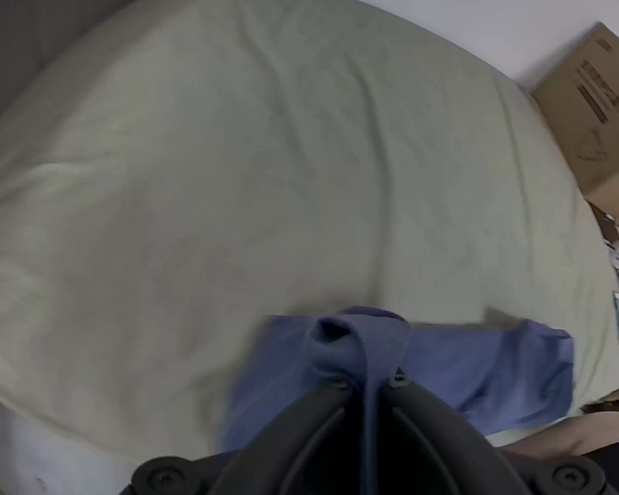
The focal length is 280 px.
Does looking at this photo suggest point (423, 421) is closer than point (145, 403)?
Yes

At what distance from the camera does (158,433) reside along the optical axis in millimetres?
208

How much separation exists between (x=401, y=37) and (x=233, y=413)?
3.032 ft

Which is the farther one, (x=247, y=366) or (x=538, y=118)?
(x=538, y=118)

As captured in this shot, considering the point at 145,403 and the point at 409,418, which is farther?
the point at 145,403

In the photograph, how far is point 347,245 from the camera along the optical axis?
328mm

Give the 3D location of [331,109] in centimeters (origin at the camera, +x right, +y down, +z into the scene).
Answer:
(2.9, -22.0, 42.2)

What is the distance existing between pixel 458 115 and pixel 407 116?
167 millimetres

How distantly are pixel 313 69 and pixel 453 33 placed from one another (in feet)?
2.446

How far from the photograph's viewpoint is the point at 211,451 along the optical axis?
21.2cm

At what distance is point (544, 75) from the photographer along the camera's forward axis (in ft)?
2.518

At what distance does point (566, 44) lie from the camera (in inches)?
23.69

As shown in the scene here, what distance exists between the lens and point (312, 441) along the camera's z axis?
0.067m

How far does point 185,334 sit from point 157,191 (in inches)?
6.49

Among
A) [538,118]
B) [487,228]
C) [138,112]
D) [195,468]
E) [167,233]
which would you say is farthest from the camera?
[538,118]

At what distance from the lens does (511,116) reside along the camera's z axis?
635mm

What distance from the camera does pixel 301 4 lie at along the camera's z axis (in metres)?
0.605

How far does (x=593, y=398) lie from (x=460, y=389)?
0.445 m

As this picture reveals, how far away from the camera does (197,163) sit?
12.99 inches

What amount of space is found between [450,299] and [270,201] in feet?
0.840

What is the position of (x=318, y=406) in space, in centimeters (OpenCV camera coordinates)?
(0.1, 4.9, 8.0)

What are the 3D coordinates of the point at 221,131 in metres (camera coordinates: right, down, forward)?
(-0.124, -0.154, 0.358)

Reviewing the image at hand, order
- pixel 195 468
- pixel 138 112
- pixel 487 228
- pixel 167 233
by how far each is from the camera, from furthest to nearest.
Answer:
pixel 487 228
pixel 138 112
pixel 167 233
pixel 195 468
